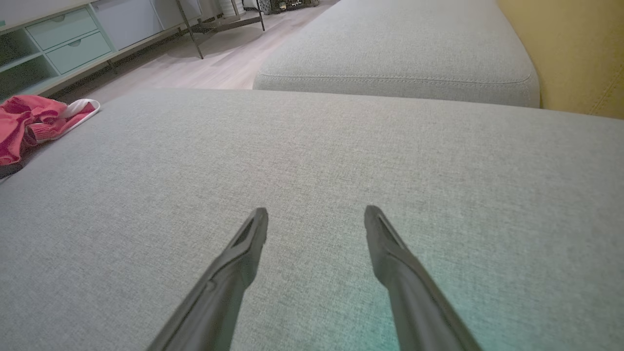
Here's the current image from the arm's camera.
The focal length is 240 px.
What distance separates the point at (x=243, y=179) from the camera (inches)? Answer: 8.0 inches.
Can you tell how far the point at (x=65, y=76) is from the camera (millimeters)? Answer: 1513 millimeters.
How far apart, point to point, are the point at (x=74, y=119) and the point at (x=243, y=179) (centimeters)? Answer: 38.5 centimeters.
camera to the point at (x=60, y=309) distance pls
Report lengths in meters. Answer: 0.151 meters.
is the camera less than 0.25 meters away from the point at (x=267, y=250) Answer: Yes.
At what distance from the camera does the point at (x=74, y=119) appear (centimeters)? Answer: 37.4 centimeters.
